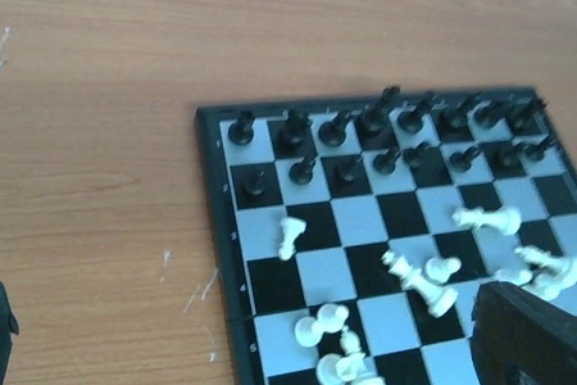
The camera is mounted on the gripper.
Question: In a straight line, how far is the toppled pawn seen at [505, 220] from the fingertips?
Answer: Something like 309 mm.

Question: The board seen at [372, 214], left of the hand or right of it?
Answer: I'd say right.

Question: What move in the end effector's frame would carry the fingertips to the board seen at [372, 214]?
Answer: The hand-frame displacement from the fingertips to the board seen at [372, 214] is 86 mm to the right, 115 mm down and 205 mm forward.

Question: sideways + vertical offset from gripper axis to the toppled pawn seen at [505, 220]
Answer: Go 182 mm to the right and 126 mm down.

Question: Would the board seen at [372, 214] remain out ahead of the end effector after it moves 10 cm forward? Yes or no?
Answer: Yes

